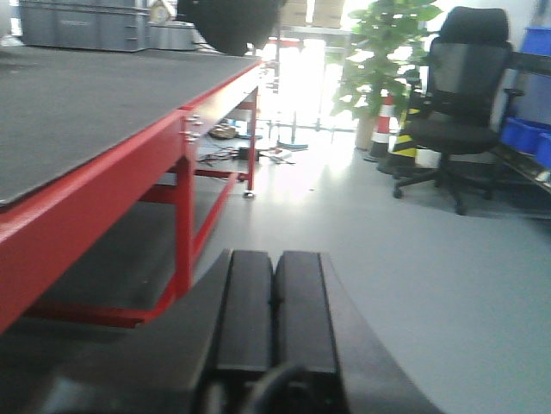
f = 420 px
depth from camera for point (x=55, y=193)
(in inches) around 17.9 inches
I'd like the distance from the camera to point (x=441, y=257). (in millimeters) around 1981 millimeters
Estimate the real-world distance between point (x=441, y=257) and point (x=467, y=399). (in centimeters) around 84.3 centimeters
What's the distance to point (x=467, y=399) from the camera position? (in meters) around 1.223 meters
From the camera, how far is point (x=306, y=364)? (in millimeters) around 79 millimeters
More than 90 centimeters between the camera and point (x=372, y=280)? yes
